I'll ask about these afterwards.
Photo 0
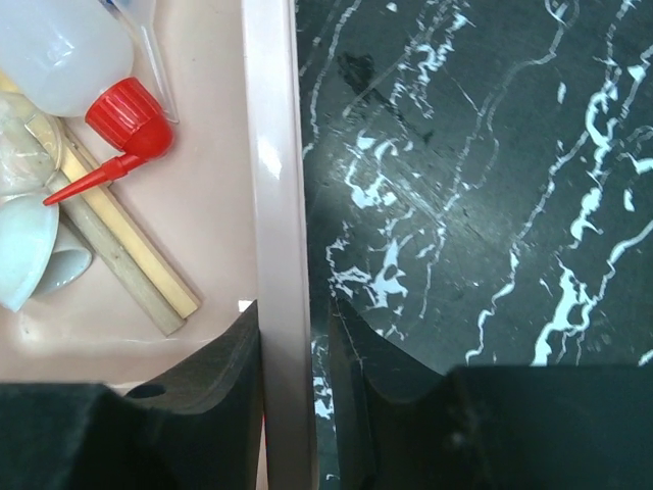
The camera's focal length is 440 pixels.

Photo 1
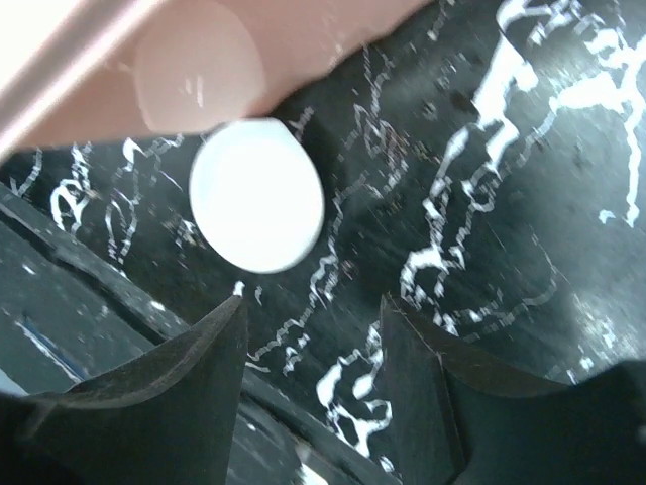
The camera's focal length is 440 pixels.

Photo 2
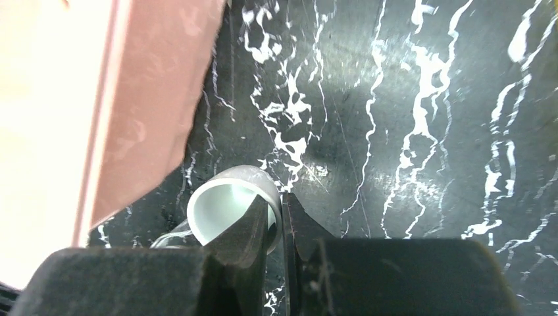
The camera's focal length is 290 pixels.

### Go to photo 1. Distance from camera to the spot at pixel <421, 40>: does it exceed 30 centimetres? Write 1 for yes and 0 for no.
0

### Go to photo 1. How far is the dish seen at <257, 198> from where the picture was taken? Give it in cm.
20

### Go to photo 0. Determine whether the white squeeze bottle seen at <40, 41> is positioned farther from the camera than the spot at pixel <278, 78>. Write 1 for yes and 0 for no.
1

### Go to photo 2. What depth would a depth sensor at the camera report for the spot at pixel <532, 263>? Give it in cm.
23

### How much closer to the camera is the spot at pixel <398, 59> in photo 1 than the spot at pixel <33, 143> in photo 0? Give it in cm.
3

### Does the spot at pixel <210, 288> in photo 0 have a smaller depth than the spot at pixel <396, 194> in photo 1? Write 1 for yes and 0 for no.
0

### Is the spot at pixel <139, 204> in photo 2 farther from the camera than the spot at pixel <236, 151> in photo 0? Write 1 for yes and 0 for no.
1

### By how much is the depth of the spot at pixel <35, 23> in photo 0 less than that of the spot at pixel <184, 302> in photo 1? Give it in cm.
6

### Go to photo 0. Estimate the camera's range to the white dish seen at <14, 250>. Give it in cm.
20

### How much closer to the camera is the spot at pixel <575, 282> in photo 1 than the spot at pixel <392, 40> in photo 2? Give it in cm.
4

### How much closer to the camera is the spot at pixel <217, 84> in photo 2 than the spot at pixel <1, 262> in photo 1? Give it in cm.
7

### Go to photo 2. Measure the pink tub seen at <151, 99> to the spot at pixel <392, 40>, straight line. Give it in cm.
17

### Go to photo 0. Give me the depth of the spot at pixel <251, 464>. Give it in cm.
10

